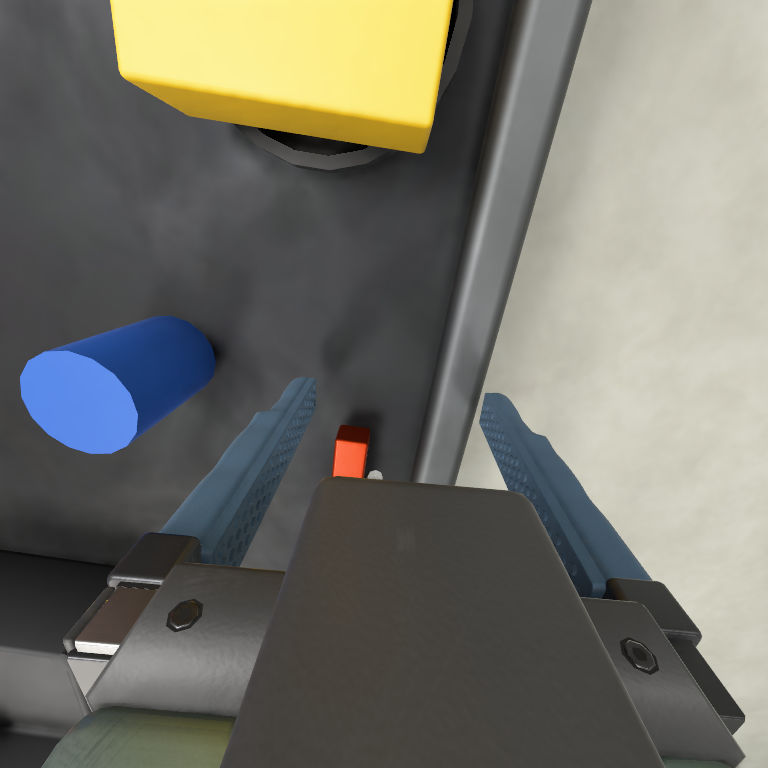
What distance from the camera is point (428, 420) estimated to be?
184 millimetres

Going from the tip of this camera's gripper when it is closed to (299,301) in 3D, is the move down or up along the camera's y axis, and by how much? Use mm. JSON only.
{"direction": "up", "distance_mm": 49}

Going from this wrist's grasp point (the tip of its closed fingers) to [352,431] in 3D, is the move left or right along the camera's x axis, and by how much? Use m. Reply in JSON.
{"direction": "left", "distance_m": 0.025}

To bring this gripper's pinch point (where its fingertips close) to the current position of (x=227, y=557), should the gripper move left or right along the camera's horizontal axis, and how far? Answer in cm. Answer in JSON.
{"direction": "left", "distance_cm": 4.4}

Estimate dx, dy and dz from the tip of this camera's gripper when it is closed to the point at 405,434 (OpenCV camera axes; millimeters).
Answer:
(5, 21, 30)

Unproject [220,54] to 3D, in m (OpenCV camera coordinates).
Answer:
(-0.045, -0.090, 0.094)

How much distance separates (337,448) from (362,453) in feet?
0.04

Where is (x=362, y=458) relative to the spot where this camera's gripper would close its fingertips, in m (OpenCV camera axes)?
(-0.019, 0.032, 0.016)

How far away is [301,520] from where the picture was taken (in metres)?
0.23

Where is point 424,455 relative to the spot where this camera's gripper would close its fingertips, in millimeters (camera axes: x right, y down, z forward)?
(15, 32, 22)

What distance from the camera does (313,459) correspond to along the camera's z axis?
208mm

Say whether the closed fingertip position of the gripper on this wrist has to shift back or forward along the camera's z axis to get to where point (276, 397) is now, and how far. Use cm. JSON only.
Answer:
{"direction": "forward", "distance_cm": 2.4}

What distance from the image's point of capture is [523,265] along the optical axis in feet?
3.13

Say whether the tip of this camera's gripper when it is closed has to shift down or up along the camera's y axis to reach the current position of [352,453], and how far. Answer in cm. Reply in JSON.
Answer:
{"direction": "down", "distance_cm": 2.9}

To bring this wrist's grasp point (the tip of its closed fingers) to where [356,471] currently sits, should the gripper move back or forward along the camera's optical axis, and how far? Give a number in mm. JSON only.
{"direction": "forward", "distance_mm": 20}

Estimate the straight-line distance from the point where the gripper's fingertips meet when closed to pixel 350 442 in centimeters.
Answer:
3.6

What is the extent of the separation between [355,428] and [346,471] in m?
0.02

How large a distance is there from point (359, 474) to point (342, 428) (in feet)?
0.09

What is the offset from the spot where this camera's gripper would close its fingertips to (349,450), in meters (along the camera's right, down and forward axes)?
(-0.026, 0.027, 0.015)

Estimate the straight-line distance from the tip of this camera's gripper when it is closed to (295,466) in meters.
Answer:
0.09
